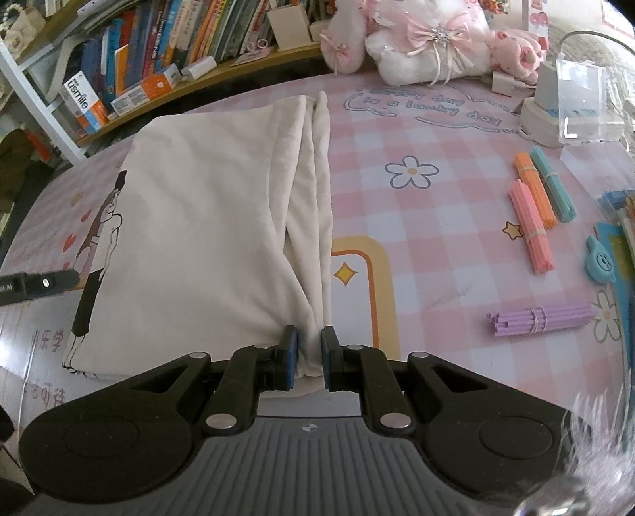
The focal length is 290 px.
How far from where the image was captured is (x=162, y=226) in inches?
9.00

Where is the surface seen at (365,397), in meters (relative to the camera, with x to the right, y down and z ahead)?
(0.014, 0.032, 0.065)

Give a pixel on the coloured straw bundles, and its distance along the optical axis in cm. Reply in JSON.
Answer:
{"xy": [536, 222], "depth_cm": 15.7}

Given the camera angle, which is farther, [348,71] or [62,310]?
[348,71]

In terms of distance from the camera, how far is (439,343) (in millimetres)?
152

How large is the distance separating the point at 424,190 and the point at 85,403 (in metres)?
0.234

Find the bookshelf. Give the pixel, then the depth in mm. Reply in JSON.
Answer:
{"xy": [151, 76], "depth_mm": 415}

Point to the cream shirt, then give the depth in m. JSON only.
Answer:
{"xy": [199, 222], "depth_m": 0.218}

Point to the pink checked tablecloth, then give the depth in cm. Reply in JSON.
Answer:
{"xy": [429, 238], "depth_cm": 18.9}

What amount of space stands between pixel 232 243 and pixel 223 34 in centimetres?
43.8

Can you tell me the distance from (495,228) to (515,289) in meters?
0.049

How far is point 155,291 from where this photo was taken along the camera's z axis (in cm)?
20.1

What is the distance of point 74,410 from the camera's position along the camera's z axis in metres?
0.049

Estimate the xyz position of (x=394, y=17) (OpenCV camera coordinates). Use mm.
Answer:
(99, -280, 237)

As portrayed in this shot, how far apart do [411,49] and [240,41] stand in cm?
30.7

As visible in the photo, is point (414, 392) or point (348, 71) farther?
point (348, 71)

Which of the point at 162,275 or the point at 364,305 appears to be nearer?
the point at 364,305

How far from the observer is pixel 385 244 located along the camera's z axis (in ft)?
0.642

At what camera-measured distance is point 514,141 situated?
0.710 feet

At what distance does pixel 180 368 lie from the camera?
0.264 ft

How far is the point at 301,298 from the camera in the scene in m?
0.152
